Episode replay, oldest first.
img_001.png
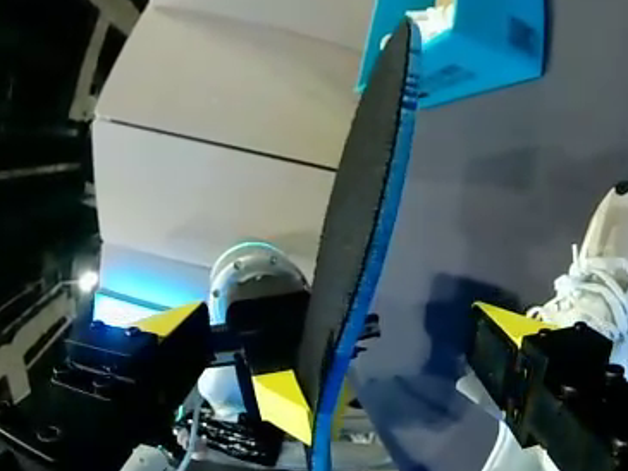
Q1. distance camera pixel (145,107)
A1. 4.9 feet

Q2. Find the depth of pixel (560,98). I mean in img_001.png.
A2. 1.0 feet

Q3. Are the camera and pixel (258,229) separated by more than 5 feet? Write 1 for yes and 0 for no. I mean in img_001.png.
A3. 1

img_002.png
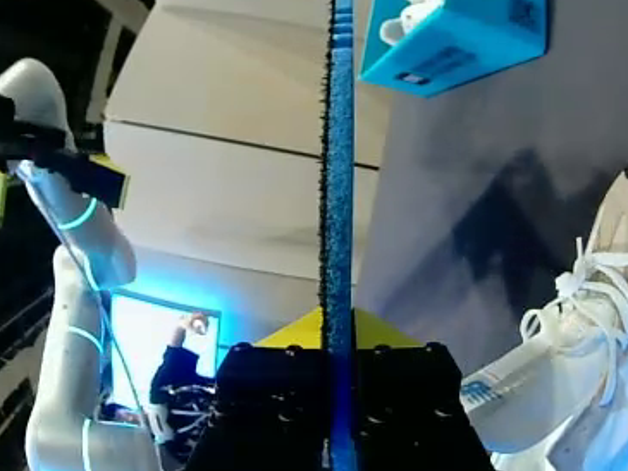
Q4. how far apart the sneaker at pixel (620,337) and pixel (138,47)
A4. 6.6 feet

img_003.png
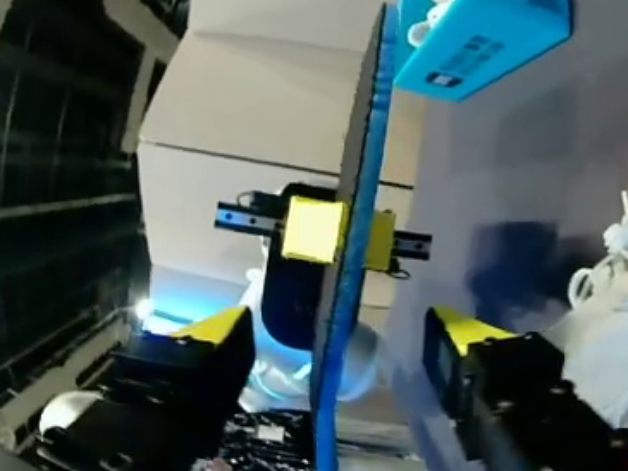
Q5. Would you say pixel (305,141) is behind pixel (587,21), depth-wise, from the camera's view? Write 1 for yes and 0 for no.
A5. 1

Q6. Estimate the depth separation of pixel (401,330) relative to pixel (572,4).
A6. 1.8 feet

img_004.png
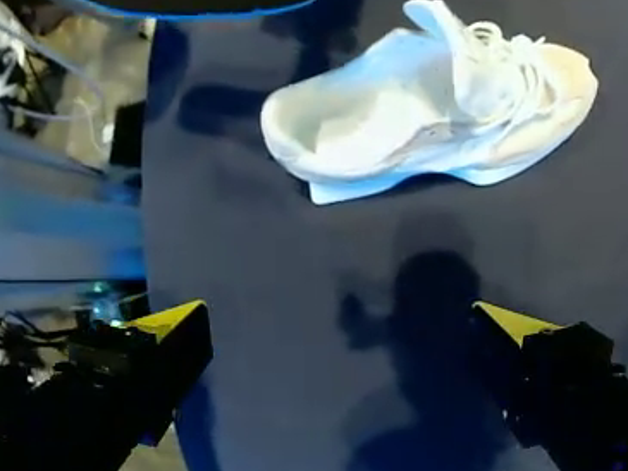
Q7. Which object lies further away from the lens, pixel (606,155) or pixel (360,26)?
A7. Pixel (360,26)

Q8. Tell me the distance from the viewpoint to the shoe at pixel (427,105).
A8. 0.9 feet

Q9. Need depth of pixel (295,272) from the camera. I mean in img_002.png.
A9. 6.8 feet

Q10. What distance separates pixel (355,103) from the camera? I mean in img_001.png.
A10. 5.6 feet

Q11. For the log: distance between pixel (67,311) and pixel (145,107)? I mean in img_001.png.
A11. 20.6 feet

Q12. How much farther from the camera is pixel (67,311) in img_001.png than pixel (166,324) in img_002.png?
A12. 12.8 feet

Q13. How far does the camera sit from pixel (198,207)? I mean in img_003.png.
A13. 5.8 feet

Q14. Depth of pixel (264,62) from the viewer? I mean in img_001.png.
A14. 5.4 feet

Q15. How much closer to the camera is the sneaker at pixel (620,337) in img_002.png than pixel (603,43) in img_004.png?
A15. 0.4 feet

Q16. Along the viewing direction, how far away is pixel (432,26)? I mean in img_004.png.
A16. 0.6 feet

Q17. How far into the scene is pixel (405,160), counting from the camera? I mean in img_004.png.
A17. 0.8 feet

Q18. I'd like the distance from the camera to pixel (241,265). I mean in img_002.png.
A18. 6.7 feet

